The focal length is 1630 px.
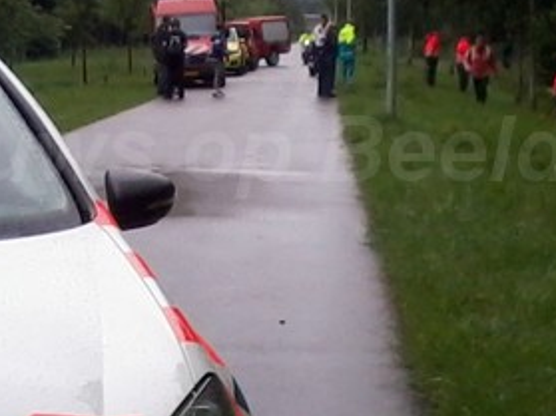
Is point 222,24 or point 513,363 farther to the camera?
point 222,24

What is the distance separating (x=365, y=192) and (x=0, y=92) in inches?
453

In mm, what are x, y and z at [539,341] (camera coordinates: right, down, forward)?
(1281, 655, 8126)

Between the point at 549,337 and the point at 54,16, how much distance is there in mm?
40248

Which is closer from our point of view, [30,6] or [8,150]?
[8,150]

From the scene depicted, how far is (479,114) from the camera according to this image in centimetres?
3017

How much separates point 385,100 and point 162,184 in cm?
2810

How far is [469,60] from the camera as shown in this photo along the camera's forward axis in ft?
124

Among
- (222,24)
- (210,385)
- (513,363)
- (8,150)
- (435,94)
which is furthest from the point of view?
(222,24)

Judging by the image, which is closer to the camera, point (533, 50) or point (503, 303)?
point (503, 303)

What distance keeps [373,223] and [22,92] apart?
28.9 feet

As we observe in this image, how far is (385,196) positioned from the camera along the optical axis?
15551 millimetres

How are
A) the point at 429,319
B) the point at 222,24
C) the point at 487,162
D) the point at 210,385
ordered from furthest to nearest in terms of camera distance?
the point at 222,24 → the point at 487,162 → the point at 429,319 → the point at 210,385

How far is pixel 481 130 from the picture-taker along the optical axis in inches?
975

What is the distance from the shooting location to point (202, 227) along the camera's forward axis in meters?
13.1

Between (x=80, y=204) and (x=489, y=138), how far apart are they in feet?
61.9

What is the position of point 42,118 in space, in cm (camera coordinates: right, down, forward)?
(-71, -27, 488)

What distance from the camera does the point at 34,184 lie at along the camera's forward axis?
4513 millimetres

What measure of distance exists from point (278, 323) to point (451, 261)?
82.3 inches

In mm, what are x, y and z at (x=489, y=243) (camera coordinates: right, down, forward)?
(1498, 253, 11698)

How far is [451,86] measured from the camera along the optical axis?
1760 inches

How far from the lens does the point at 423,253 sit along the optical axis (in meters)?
11.4

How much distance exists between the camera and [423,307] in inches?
370
